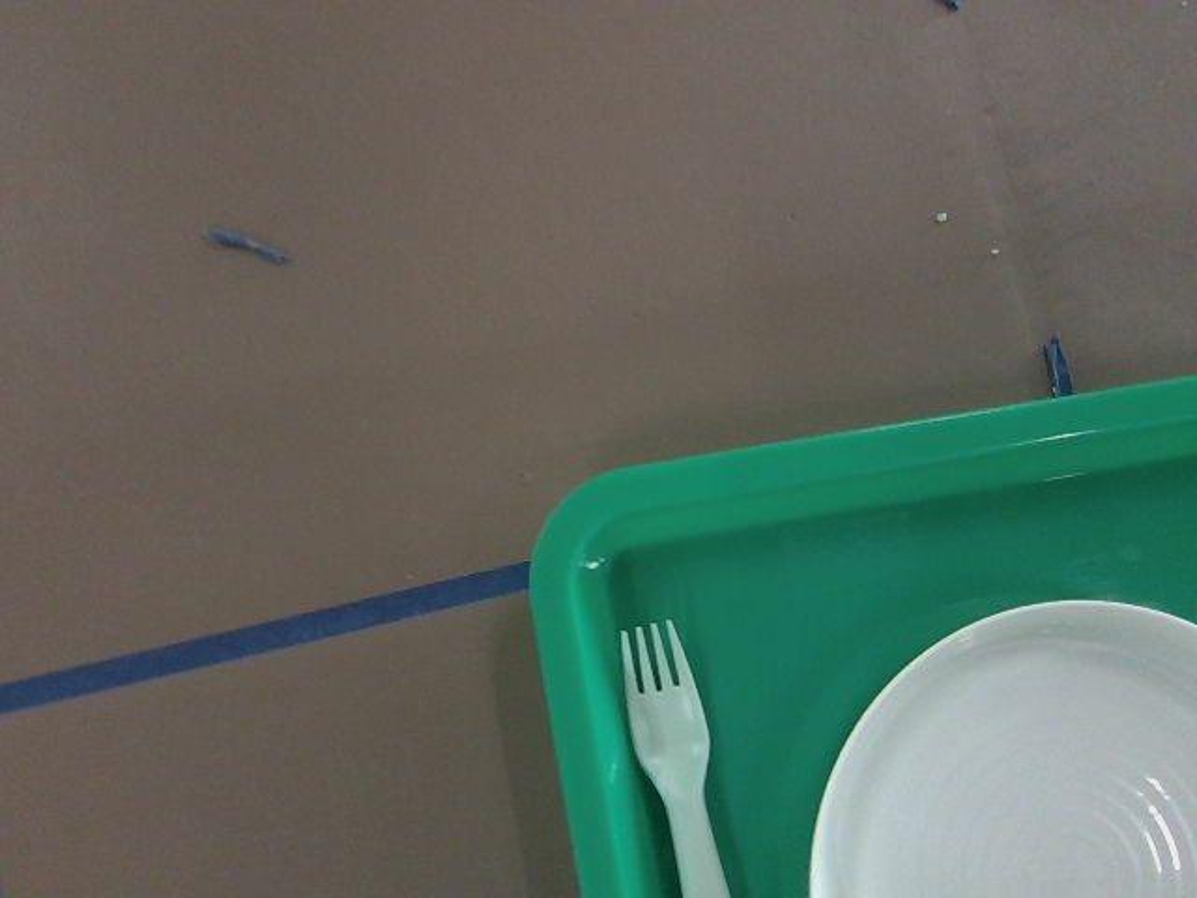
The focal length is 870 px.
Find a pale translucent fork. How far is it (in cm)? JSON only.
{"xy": [670, 738], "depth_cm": 28.8}
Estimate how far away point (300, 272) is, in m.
0.321
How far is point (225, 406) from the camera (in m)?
0.318
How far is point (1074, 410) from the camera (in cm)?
28.1
